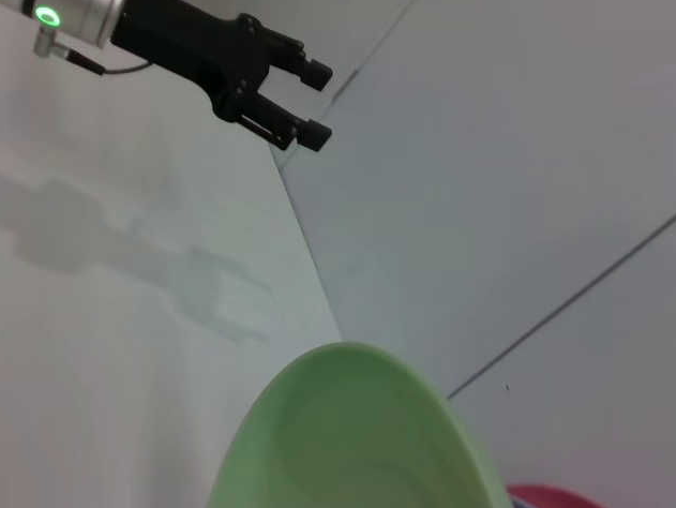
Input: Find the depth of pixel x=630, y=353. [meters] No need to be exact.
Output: It's about 0.45 meters away.
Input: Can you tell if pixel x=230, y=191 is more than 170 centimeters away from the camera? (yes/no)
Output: No
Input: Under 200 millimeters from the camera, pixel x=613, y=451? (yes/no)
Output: No
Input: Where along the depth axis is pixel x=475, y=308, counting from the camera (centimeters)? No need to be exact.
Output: Estimated at 56 centimeters.
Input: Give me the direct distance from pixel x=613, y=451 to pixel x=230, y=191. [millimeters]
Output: About 473 millimeters, straight-line.
